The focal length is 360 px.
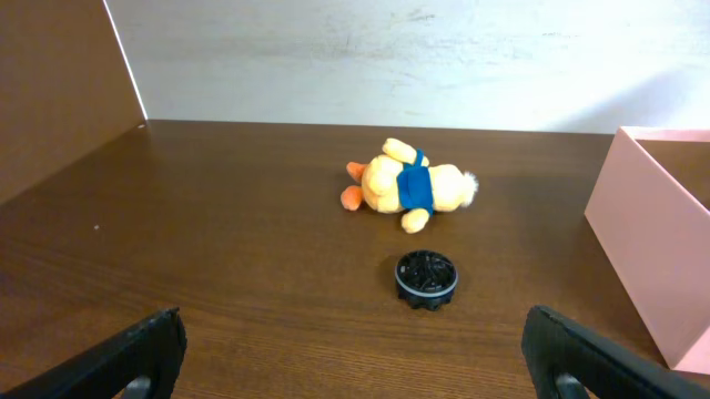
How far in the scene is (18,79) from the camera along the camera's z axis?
47.3 centimetres

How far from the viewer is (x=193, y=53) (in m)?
0.601

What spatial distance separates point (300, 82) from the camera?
59.6cm

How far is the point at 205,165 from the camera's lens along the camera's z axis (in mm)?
525

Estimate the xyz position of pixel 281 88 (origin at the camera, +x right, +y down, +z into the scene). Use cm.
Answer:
(-12.8, -19.0, 60.7)

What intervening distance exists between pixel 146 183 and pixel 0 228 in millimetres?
158

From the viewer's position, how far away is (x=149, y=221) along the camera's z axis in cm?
41.6

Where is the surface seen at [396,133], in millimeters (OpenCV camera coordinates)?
(64, -108, 584)

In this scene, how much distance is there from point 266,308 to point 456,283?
0.160 metres

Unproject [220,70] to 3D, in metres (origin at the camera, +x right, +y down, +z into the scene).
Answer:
(-0.232, -0.221, 0.609)

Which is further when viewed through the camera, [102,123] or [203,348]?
[102,123]

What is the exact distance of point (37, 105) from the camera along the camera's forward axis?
1.628 feet

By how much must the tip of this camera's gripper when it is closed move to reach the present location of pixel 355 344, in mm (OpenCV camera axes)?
(0, 76, 179)

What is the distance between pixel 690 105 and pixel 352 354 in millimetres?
600

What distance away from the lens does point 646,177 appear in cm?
28.4

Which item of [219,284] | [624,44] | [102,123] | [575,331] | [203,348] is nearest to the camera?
[575,331]

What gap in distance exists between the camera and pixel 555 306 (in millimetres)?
295

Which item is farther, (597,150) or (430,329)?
(597,150)

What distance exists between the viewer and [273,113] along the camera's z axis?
0.636 meters

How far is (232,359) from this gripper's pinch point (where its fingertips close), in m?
0.213

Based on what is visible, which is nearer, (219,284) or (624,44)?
(219,284)

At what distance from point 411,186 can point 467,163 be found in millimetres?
161

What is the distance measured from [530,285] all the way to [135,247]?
0.392 meters

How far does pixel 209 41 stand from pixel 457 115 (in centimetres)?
42.3

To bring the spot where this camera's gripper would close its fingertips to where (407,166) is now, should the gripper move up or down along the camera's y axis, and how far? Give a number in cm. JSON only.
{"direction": "up", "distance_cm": 6.9}

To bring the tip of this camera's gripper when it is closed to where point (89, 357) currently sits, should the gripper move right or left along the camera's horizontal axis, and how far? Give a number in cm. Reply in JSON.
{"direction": "left", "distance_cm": 4.9}

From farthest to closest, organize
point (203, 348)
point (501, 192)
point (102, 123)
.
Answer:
point (102, 123)
point (501, 192)
point (203, 348)
